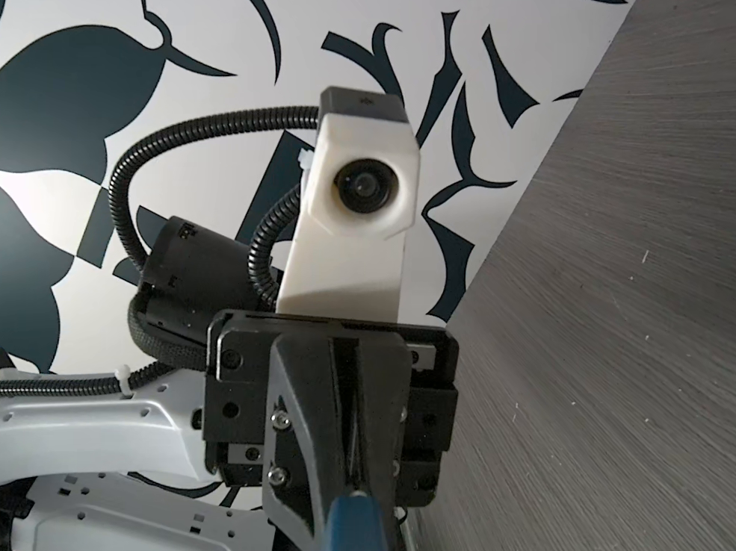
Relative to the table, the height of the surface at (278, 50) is 13 inches.
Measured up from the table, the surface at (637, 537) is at 0 inches.
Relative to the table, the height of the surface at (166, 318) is 12 inches.
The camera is 11 inches above the table.
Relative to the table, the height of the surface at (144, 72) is 18 inches.
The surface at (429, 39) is 7 inches above the table.
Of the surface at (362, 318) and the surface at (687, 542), the surface at (362, 318) is higher.
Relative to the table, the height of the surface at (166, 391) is 11 inches.
